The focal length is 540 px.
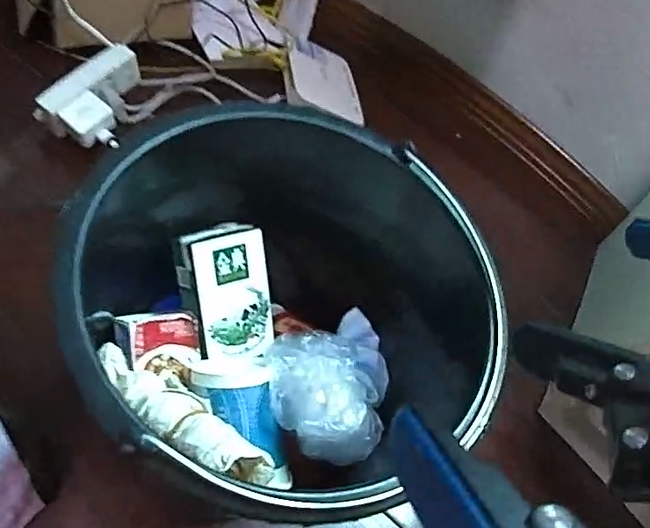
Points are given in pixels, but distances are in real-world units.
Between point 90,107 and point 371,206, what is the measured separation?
357mm

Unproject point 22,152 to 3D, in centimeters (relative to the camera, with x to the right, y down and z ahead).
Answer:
(-33.8, -13.0, 53.3)

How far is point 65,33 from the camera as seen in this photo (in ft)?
1.985

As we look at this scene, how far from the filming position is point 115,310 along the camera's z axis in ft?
1.137

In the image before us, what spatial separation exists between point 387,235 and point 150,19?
506mm

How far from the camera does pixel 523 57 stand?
0.719m

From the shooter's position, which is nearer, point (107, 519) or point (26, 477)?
point (26, 477)

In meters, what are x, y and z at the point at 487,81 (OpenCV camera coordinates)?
(0.263, -0.271, 0.774)

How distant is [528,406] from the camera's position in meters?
0.582

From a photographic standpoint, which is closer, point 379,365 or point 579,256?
point 379,365

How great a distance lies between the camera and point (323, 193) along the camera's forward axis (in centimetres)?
37.8

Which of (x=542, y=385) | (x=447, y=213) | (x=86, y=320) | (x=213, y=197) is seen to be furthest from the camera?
(x=542, y=385)

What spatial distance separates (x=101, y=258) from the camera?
0.281m

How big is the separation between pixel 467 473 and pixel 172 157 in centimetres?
26.1

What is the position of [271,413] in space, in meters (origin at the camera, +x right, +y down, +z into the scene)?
(-0.031, 0.093, 0.328)

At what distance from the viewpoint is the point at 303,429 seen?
0.323 metres

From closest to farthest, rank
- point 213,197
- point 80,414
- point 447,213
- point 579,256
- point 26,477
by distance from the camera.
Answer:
point 26,477 < point 447,213 < point 213,197 < point 80,414 < point 579,256

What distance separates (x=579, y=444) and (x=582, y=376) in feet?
1.620

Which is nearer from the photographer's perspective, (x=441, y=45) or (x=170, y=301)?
(x=170, y=301)

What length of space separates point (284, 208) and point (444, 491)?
30.9 centimetres

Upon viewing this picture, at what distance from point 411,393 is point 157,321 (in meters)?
0.179

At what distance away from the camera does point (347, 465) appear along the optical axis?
333 mm

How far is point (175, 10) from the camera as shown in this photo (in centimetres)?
67.5
